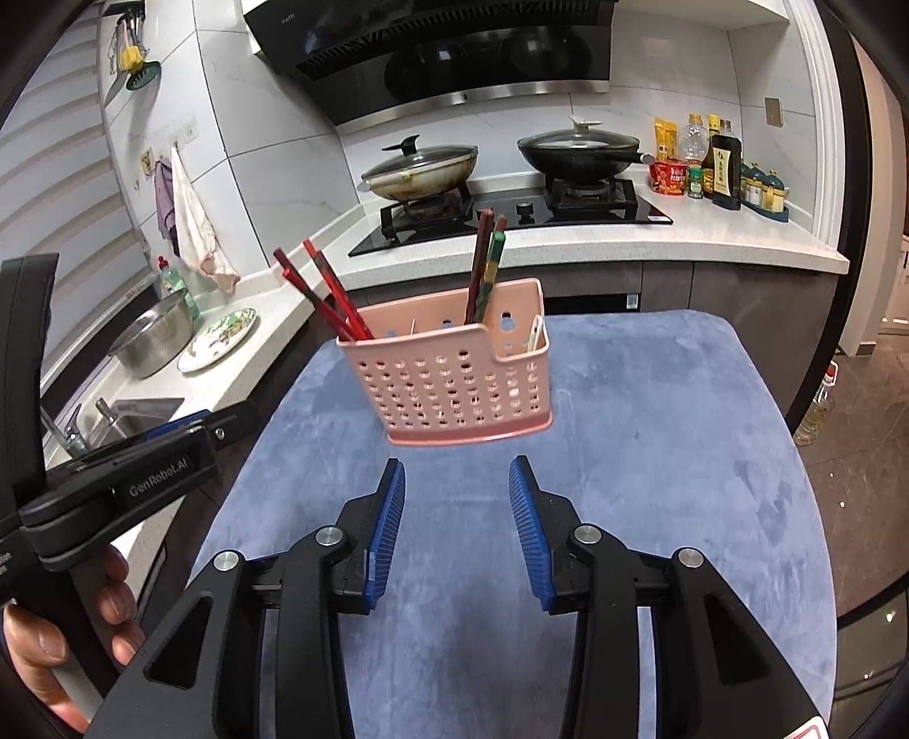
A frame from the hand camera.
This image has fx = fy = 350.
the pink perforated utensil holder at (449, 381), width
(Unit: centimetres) 18 centimetres
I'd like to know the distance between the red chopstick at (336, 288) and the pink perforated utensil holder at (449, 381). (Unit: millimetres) 144 millimetres
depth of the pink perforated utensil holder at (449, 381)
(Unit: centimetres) 32 centimetres
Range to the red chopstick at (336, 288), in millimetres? 324 millimetres
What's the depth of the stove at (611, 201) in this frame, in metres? 0.72 metres
